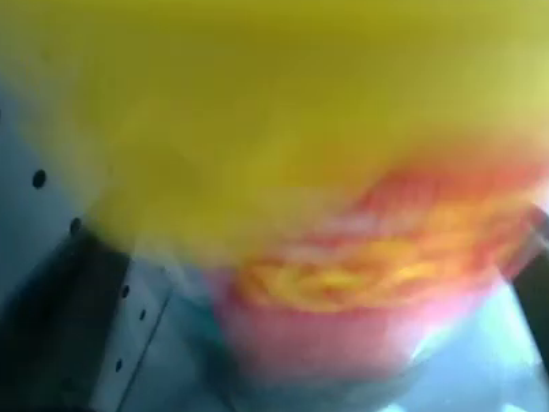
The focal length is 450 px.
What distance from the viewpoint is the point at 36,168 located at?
13.2cm

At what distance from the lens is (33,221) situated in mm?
134

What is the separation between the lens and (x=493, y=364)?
0.660ft

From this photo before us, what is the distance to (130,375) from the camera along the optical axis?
0.197 meters

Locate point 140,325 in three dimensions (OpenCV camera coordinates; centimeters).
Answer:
(-5.9, 5.4, 20.1)

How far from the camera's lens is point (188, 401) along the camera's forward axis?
0.636 feet

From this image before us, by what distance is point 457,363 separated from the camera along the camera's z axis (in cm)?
20.2

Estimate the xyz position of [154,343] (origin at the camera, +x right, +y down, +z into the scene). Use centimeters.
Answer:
(-5.6, 6.5, 21.0)

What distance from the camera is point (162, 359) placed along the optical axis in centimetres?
20.5

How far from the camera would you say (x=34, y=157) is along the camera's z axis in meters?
0.131

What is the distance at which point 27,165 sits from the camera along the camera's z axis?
130 mm
